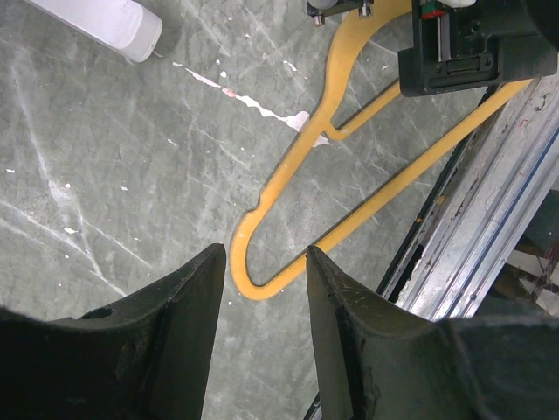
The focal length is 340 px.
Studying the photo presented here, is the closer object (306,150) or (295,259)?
(306,150)

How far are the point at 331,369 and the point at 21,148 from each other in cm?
23.9

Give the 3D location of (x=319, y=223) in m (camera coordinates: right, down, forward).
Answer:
(0.033, 0.009, 0.279)

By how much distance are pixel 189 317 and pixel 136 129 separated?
0.175 meters

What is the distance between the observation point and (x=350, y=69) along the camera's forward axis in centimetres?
25.1

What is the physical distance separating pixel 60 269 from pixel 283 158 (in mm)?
182

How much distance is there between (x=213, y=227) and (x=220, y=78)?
0.355 ft

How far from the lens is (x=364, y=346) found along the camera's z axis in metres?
0.065

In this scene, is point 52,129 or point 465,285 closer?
point 52,129

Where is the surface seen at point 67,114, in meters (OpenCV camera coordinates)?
(-0.139, -0.064, 0.223)

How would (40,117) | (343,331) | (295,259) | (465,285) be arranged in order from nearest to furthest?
(343,331)
(40,117)
(295,259)
(465,285)

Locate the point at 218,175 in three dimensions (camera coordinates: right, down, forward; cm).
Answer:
(-4.4, -2.7, 25.3)

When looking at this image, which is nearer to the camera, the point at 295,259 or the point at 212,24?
the point at 212,24

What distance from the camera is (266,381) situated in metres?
0.309

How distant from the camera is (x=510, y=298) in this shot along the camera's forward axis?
0.339 metres

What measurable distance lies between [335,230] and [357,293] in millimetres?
189

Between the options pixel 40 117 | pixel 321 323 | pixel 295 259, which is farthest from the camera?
pixel 295 259

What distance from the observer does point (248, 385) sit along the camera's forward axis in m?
0.306

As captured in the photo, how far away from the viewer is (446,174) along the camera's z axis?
29.7cm

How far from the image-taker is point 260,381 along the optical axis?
1.010ft

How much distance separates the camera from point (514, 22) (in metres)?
0.142

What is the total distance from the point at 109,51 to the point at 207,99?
0.067 meters

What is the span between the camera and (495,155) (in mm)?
297
